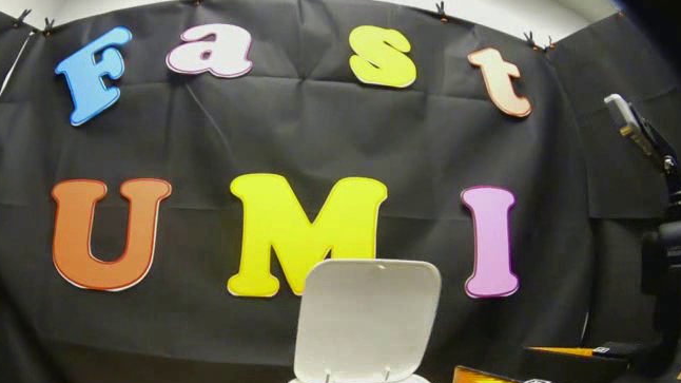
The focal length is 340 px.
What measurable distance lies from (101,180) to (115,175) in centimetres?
3.5

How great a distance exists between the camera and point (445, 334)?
0.642 meters

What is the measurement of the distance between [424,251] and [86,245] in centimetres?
70.3

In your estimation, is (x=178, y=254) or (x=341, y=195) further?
(x=341, y=195)

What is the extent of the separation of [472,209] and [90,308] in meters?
0.854

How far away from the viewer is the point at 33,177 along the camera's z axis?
20.20 inches

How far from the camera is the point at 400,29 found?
924 millimetres

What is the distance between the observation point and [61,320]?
449 mm

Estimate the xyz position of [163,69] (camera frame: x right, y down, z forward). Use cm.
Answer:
(-40.3, -37.3, 70.7)

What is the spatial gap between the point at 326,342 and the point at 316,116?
0.555m

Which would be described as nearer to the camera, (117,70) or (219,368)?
(219,368)

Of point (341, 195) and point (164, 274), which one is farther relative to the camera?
point (341, 195)

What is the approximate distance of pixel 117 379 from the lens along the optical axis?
45.8 centimetres

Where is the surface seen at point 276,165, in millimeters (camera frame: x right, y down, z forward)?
(-127, -62, 676)

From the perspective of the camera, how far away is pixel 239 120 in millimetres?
699

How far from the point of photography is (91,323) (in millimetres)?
470

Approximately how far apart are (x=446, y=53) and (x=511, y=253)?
0.659 m

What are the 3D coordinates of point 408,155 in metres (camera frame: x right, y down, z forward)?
(0.159, -0.096, 0.760)

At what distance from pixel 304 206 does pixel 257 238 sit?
0.118m

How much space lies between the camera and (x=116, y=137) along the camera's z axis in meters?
0.622

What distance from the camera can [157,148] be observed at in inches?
25.10
